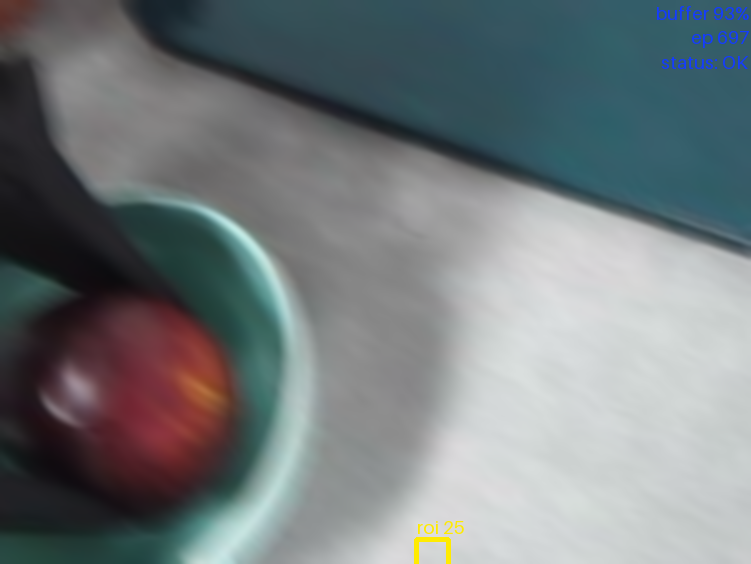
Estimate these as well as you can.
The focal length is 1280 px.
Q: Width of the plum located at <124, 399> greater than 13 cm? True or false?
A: false
